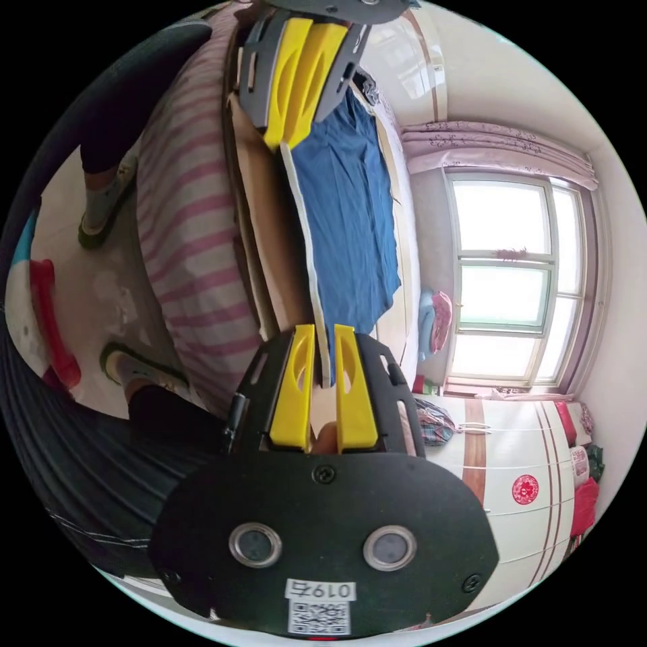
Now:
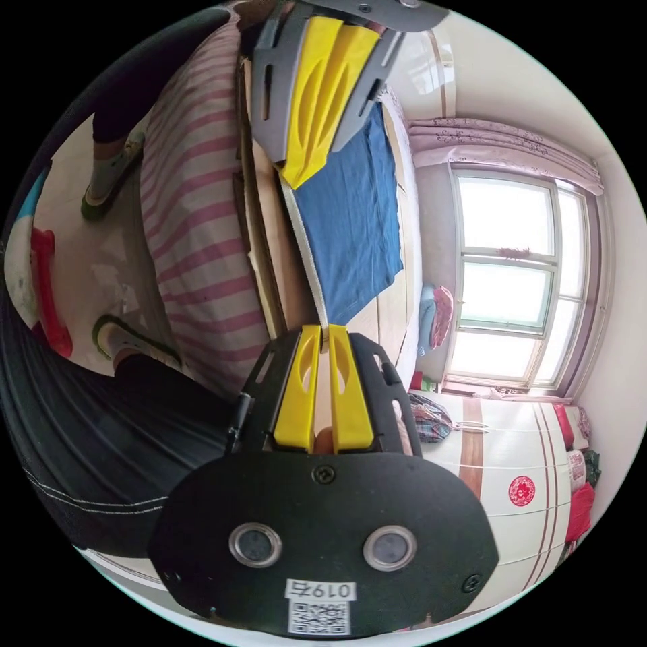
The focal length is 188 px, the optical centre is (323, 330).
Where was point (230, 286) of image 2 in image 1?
[242, 344]
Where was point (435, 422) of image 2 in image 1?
[438, 426]
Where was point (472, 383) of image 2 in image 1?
[473, 384]
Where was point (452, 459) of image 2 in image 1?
[455, 461]
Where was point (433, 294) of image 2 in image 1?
[431, 300]
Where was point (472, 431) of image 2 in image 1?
[474, 433]
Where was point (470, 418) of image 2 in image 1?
[472, 419]
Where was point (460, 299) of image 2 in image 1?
[459, 302]
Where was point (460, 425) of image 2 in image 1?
[463, 427]
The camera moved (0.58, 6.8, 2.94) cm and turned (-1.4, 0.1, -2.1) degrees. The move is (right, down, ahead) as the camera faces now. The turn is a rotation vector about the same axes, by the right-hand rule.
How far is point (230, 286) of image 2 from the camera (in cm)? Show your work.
In image 1: (242, 344)
Lens distortion: too large to triangulate
Depth by eye ≈ 22.5 cm
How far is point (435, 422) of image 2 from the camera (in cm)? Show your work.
In image 1: (438, 426)
Lens distortion: too large to triangulate
Depth by eye ≈ 196.8 cm
